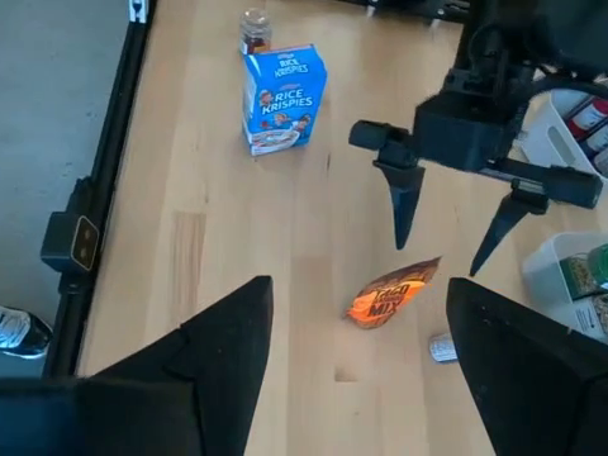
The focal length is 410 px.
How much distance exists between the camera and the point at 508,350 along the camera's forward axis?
2.96 inches

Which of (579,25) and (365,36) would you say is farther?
(365,36)

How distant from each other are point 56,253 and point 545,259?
493mm

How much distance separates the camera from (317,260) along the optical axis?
45.6 centimetres

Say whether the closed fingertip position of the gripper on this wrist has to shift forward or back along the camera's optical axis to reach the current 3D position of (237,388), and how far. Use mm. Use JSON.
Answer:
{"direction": "back", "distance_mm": 32}

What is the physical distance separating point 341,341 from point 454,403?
0.135 m

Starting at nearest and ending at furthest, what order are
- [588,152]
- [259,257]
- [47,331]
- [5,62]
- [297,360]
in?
1. [297,360]
2. [259,257]
3. [588,152]
4. [47,331]
5. [5,62]

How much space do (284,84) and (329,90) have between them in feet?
0.548

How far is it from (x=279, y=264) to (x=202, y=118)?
8.03 inches

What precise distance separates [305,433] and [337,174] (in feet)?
0.942

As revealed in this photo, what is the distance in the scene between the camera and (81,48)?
1.508 meters

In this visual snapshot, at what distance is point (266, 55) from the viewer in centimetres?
38.6

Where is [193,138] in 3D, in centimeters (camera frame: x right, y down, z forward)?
(-13.0, -10.5, 49.0)

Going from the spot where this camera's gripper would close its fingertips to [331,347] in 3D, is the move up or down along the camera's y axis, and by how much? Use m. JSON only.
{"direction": "down", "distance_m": 0.106}

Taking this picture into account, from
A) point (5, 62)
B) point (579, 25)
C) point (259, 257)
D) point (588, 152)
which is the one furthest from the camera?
point (5, 62)

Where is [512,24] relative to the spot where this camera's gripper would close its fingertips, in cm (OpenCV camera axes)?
(10.8, -13.9, 12.7)

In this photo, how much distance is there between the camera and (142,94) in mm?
502

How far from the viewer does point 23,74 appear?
1.435 meters

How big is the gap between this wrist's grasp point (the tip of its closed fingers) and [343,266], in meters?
0.352

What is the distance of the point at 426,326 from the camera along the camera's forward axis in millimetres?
447

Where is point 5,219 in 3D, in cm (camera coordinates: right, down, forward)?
(-87.7, -2.4, 125.1)

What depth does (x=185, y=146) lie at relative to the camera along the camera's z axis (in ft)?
1.589

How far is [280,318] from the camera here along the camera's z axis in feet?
1.400

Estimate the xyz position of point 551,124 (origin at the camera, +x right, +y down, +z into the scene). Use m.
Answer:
(0.315, -0.131, 0.502)

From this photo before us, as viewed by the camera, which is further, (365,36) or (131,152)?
(365,36)

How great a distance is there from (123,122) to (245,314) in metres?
0.468

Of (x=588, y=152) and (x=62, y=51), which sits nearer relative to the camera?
(x=588, y=152)
